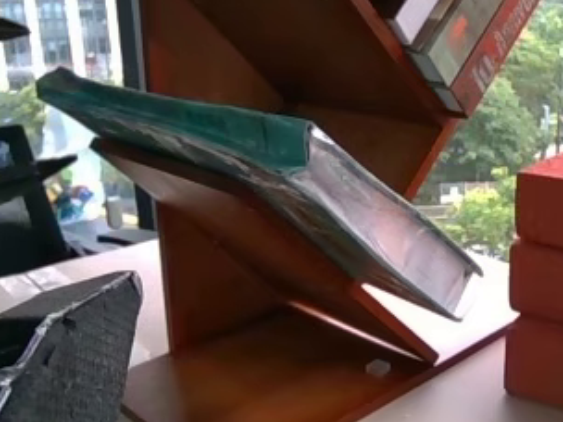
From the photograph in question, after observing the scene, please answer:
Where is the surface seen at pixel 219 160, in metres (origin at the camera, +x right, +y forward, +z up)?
(-0.029, 0.355, 0.024)

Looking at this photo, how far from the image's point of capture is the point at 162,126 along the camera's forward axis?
0.358m

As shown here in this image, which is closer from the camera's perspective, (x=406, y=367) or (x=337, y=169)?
(x=337, y=169)

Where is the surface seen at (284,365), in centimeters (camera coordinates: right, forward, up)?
(0.3, 55.2, -11.6)

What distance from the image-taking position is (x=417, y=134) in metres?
0.488

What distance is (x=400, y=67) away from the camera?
43.4cm

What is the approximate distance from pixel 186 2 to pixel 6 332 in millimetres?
450

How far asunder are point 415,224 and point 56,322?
0.293 meters

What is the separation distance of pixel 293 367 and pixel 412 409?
0.311ft

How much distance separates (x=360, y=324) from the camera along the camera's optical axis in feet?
1.829

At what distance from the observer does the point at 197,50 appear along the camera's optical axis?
514 millimetres

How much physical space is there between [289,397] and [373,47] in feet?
0.803

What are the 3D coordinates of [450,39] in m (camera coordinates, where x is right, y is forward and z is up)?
(0.100, 0.426, 0.101)

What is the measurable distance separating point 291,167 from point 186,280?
0.278 meters

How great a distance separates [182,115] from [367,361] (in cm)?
28.1

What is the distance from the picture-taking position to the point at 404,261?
14.21 inches

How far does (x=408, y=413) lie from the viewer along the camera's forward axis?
50.3cm

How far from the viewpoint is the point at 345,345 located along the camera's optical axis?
576 mm

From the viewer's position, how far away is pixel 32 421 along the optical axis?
7.1 cm

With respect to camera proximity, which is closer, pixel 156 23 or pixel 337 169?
pixel 337 169
